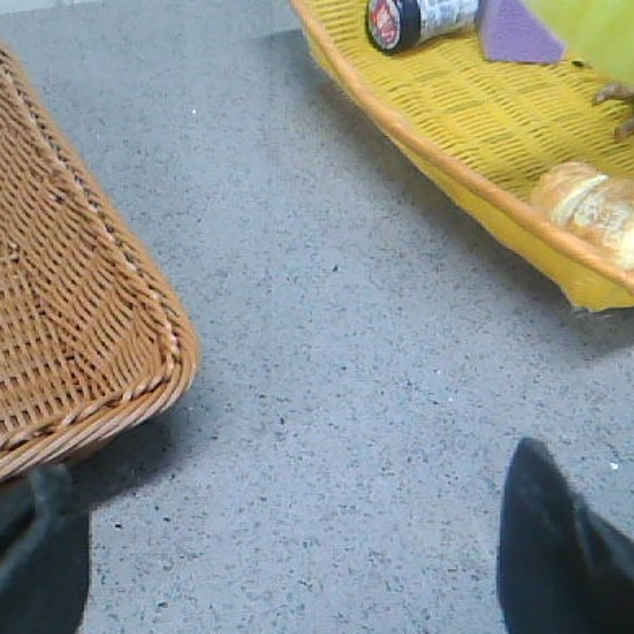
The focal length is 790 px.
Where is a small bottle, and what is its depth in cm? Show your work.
Position in the image: (400, 33)
Edge pixels: (367, 26), (473, 26)
Apparent size = 473 - 367 = 106 px
Physical size ≈ 8.5 cm
Distance = focal length × physical size / apparent size = 790 × 8.5 / 106 = 63.3 cm
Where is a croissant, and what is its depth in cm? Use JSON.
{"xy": [612, 211], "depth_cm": 40.6}
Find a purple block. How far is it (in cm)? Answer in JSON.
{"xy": [515, 36], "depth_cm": 60.3}
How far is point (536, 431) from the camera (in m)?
0.381
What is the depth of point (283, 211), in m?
0.489
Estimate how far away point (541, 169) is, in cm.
52.9
